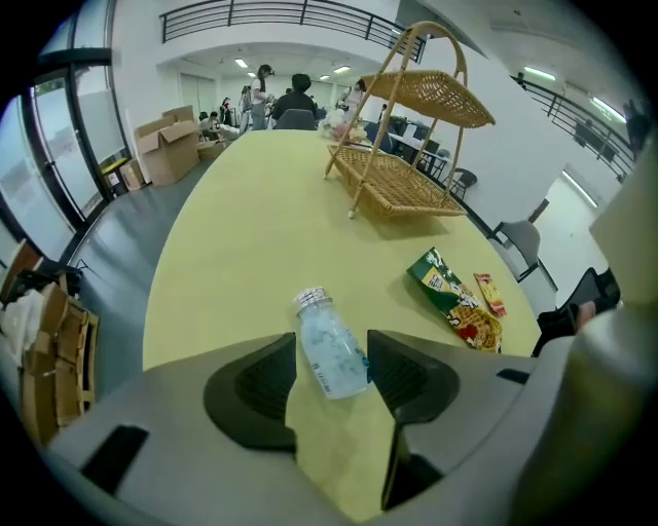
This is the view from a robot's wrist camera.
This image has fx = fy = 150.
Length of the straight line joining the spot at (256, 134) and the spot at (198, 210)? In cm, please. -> ~66.2 cm
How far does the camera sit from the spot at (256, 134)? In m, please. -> The spot at (256, 134) sits about 0.581 m away.
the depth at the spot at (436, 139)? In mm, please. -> Depth: 2516 mm.
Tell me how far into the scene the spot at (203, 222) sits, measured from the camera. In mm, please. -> I'd say 187 mm.
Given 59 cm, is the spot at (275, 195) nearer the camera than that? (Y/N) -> Y
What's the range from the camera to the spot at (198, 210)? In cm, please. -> Roughly 20.1 cm from the viewpoint.
